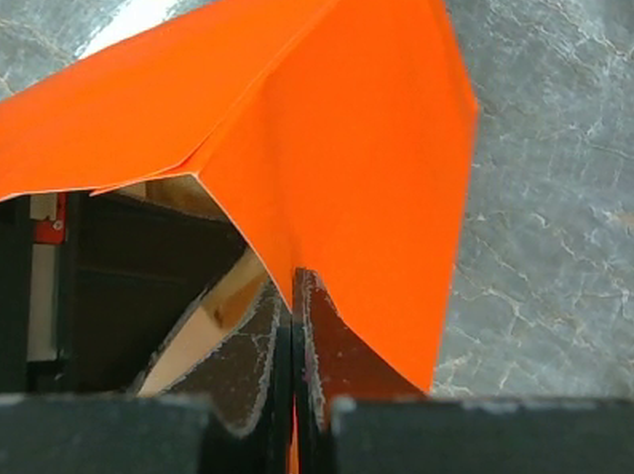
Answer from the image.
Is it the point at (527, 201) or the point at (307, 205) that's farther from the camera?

The point at (527, 201).

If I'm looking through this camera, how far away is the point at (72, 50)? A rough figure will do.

0.42 m.

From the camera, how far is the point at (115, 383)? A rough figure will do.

0.19 m.

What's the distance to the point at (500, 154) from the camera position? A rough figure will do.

0.44 m.

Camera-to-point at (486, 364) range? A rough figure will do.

0.47 m.

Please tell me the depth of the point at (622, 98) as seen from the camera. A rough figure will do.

0.44 m.

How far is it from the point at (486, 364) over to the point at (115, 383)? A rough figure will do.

0.35 m.

